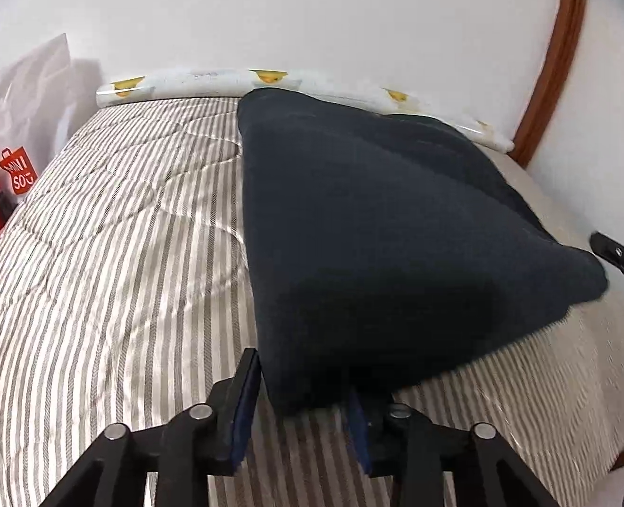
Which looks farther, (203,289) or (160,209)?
(160,209)

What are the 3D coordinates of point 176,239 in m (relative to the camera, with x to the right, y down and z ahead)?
(-0.093, -0.011, 0.185)

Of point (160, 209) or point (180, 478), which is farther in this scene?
point (160, 209)

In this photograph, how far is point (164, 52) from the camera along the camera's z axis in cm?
36.4

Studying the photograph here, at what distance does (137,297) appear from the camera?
0.15m

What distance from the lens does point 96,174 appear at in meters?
0.23

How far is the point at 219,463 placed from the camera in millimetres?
56

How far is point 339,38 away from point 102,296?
536mm

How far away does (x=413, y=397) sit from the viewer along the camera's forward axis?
13.8 centimetres

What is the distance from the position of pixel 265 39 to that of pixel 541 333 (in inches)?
22.21

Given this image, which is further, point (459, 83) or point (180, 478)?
point (459, 83)

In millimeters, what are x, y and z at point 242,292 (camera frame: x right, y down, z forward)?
(-41, 22, 166)

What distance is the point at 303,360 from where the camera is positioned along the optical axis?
10.0 centimetres

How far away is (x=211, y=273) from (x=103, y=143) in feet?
0.87

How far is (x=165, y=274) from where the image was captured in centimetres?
16.3

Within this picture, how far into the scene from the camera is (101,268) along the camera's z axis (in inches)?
6.13

